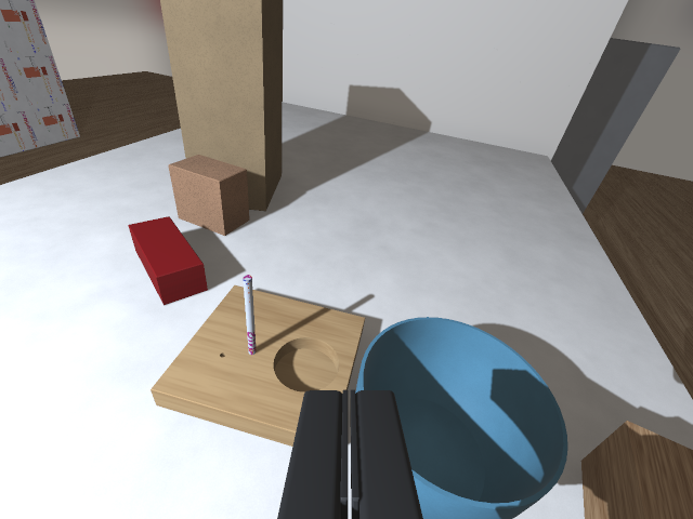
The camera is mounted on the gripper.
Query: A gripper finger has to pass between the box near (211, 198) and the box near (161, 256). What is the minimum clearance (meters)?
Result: About 0.04 m
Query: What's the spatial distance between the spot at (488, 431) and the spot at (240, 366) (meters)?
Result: About 0.17 m
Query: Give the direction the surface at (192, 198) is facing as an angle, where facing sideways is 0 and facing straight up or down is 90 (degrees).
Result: About 0 deg
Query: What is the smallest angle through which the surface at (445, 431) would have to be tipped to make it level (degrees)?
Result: About 0 deg
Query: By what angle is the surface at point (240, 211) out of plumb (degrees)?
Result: About 0 deg
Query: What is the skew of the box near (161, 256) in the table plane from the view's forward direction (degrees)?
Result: About 44 deg
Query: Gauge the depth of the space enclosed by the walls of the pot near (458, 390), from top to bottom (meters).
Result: About 0.07 m
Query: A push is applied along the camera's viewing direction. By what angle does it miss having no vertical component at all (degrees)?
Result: About 36 deg
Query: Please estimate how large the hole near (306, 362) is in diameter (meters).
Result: About 0.05 m
